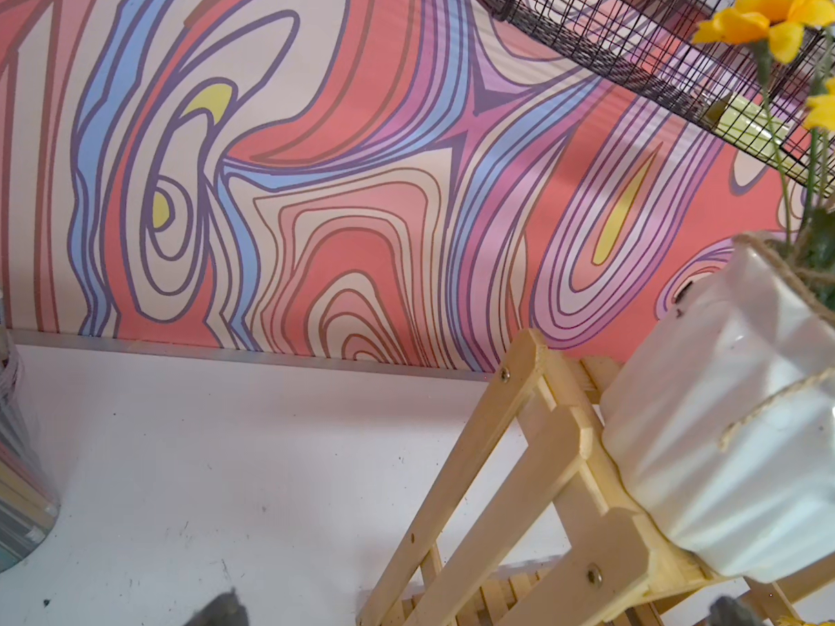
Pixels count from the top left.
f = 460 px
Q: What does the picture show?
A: A white surface with a small wooden stand holding a white pot of flowers, in front of a colourful wall with swirling patterns.
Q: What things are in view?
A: A white pot with flowers and twine, a slatted wooden stand, a black wire rack, a patterned wall covering, a white tabletop and part of a container at the left edge.
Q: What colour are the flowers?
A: Yellow-orange
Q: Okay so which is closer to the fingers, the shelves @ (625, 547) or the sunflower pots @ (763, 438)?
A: The shelves
